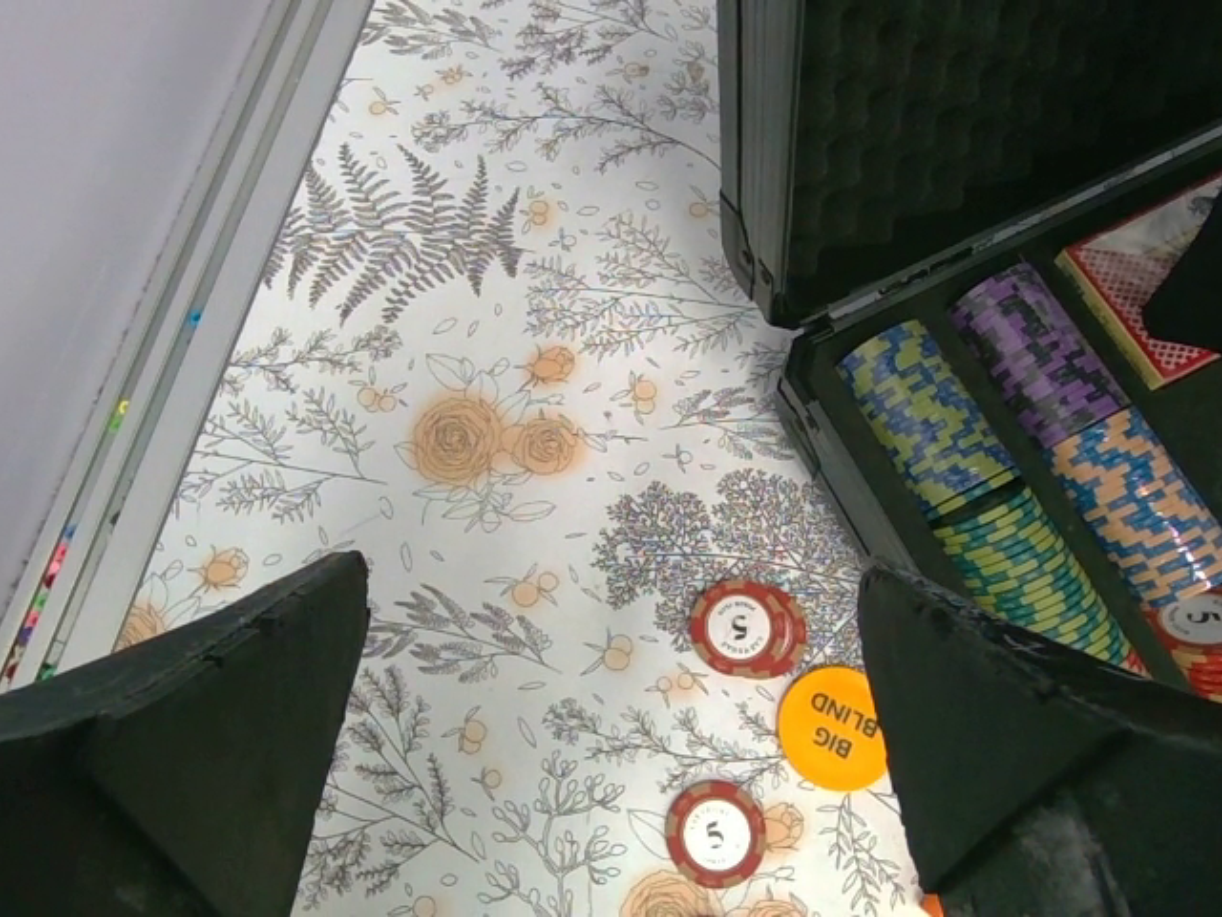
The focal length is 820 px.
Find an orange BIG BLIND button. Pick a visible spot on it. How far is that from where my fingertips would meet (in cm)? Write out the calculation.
Where the fingertips would meet: pixel (606, 571), depth ~ 14.9 cm
Orange BIG BLIND button: pixel (831, 736), depth ~ 33.1 cm
Forward = object depth - fingertip depth = 33.1 - 14.9 = 18.2 cm
Right of the fingertips ~ 8.8 cm
Down from the fingertips ~ 9.0 cm
Straight-line distance = sqrt(forward**2 + right**2 + down**2) = sqrt(18.2**2 + 8.8**2 + 9.0**2) = 22.1 cm
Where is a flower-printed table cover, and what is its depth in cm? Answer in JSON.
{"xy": [493, 421], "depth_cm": 37.7}
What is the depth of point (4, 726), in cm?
6.9
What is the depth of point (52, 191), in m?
0.382
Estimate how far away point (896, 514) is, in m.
0.306
